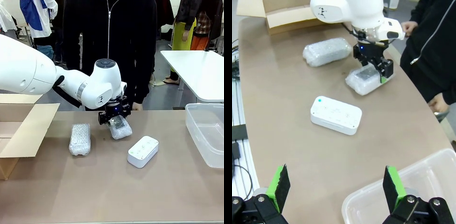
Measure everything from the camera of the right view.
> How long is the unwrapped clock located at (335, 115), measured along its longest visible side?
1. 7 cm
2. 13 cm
2. 13 cm
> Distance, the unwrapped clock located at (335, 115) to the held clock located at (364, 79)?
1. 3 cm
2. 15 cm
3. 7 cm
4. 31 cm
2. 15 cm
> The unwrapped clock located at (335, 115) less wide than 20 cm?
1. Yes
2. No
1. Yes
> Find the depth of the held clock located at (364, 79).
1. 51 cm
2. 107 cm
1. 51 cm
